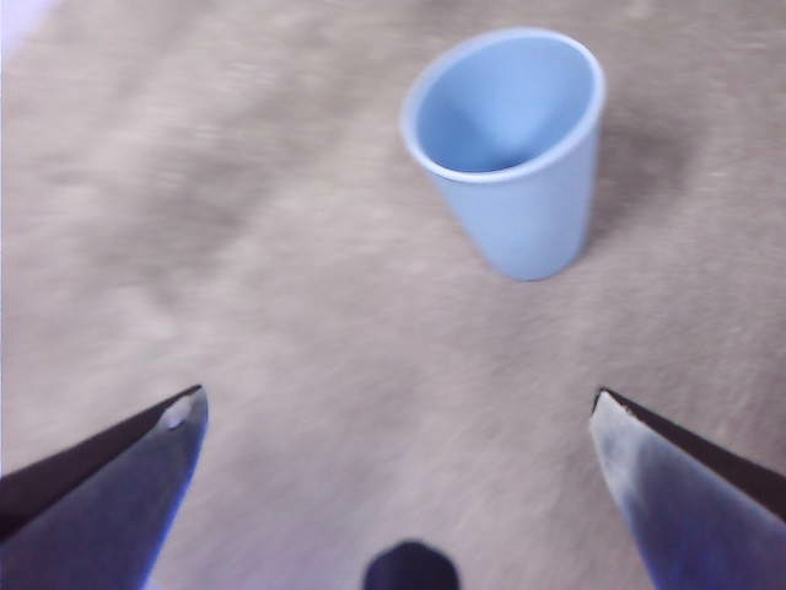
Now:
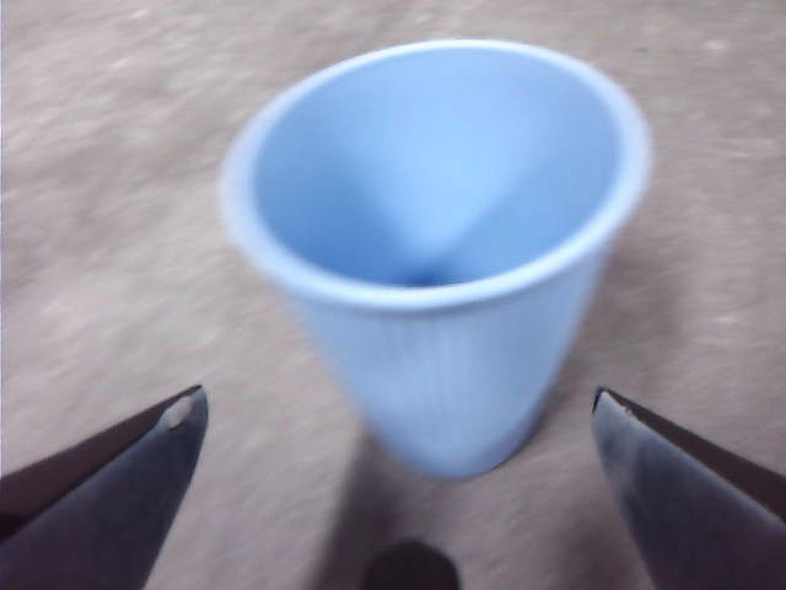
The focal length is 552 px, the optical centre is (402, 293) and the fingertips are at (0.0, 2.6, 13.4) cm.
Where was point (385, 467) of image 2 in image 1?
[490, 276]
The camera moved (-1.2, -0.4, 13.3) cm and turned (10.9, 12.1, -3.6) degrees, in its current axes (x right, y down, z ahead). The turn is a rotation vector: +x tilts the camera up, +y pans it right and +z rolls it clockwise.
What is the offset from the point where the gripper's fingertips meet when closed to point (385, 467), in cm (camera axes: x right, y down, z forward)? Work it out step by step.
Match in image 1: (490, 276)
Lens distortion: small
With the camera's turn undone = (490, 276) rotated by (-10.9, -12.1, 3.6) degrees = (370, 384)
Shift in y = 384 - 467 = -83 px
Pixels from centre = 384 - 293 = 91 px
Depth = (focal length · move down - pixels from centre · move ahead) / shift = (552 · (-0.4) - 91 · 13.3) / (-83) = (-220.8 - 1210.3) / (-83) = -1431.1 / (-83) = 17.2 cm
Right of the camera = (x - centre x) · depth / focal length = (385 - 402) · 17.2 / 552 = -0.5 cm
Down from the camera = (y - centre y) · depth / focal length = (467 - 293) · 17.2 / 552 = 5.4 cm
From the fingertips = (right, down, depth) - fingertips = (-0.5, 5.4, 17.2) - (0.0, 2.6, 13.4) = (-0.5, 2.8, 3.8) cm
If I closed now, would that point be between the fingertips? no
